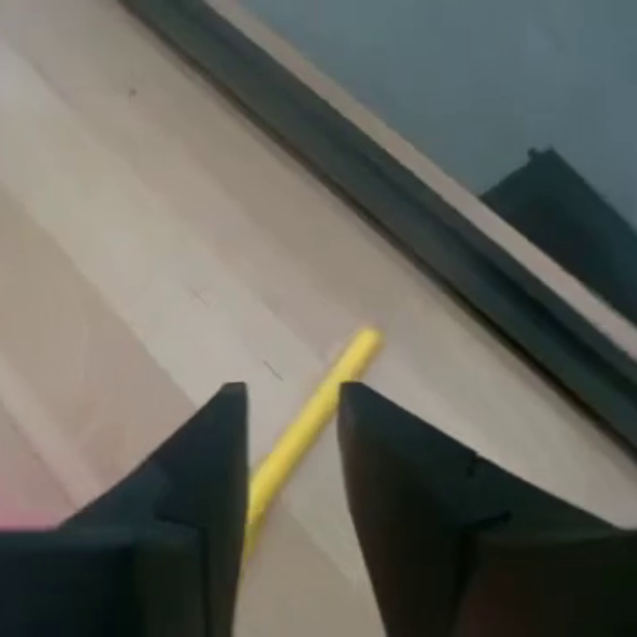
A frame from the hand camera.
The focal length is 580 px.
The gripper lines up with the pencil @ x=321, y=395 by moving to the right.
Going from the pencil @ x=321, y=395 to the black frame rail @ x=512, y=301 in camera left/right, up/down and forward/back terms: 6.6cm right, 3.4cm up and 1.1cm back.
